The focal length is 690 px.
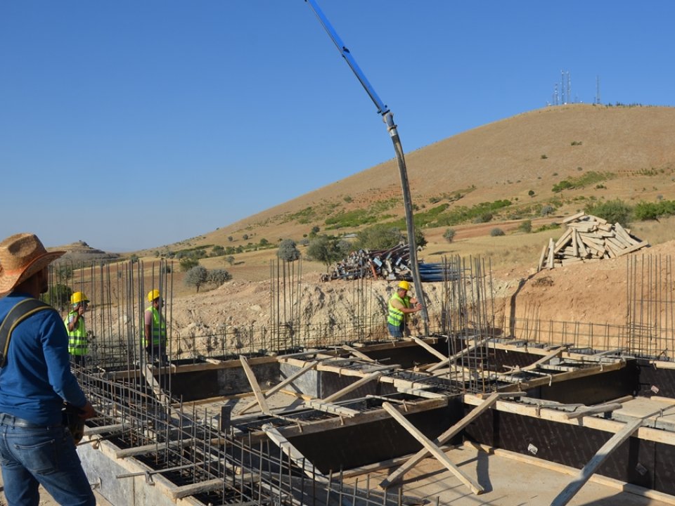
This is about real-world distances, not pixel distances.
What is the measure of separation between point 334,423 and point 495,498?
4.77 ft

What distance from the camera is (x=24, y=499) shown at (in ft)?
10.2

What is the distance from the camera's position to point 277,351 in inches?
380

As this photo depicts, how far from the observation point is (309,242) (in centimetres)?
3512

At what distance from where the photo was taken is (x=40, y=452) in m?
2.92

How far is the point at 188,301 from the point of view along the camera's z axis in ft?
50.2

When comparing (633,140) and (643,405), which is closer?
(643,405)

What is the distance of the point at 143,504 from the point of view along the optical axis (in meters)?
4.38

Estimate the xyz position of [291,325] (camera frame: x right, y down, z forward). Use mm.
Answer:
(-677, 1070, 10215)

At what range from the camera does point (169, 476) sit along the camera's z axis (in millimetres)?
4317

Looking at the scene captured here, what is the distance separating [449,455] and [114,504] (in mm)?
3095

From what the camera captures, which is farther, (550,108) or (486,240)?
(550,108)

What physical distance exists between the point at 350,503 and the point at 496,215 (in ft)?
119

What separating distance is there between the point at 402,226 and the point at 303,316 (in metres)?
27.3

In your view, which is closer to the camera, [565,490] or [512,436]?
[565,490]

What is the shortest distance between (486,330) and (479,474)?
68.6 inches

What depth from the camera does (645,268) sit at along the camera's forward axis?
41.9 ft

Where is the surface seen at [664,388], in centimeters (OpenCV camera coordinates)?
(407, 168, 857)

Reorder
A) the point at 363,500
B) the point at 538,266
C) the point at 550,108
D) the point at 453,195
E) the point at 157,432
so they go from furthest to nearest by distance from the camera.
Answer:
the point at 550,108 → the point at 453,195 → the point at 538,266 → the point at 157,432 → the point at 363,500

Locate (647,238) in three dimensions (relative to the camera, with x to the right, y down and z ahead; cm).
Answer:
(731, -34, 1627)

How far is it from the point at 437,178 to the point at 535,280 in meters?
49.5

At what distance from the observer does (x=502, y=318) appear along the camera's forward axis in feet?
42.5

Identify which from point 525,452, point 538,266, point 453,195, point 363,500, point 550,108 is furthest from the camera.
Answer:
point 550,108
